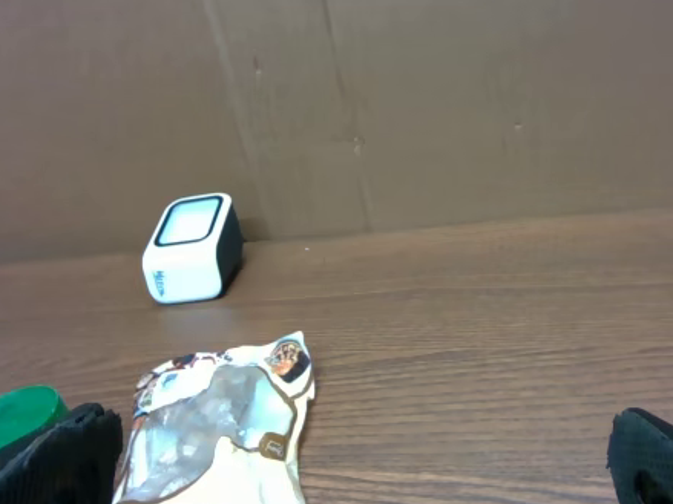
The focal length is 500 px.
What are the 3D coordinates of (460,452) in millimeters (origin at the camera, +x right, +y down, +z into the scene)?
(79, 127, 309)

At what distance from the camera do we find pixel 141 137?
0.70 meters

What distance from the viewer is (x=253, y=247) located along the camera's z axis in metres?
0.70

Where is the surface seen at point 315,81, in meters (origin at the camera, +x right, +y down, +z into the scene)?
(-0.024, -0.202, 0.593)

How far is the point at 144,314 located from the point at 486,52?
0.48 m

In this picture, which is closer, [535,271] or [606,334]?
[606,334]

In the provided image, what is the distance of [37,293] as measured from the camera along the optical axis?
2.322 ft

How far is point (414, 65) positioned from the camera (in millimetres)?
553

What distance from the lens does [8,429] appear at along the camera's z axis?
29.6 cm

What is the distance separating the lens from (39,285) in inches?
29.02

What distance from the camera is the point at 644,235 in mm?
494

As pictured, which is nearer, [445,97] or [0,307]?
[445,97]

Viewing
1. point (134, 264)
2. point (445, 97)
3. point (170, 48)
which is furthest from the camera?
point (134, 264)

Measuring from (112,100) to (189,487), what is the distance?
556mm

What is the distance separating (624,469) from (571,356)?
305mm

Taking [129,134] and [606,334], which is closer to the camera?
[606,334]

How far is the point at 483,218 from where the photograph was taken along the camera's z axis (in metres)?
0.61

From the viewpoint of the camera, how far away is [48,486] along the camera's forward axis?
78 mm

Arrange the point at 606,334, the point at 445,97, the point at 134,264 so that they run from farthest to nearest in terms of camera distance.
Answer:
the point at 134,264 > the point at 445,97 > the point at 606,334

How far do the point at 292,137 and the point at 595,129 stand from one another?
359 mm

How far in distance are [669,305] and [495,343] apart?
0.486ft

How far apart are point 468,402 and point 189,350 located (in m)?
0.28

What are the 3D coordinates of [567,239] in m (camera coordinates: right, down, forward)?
(0.253, -0.013, 0.523)
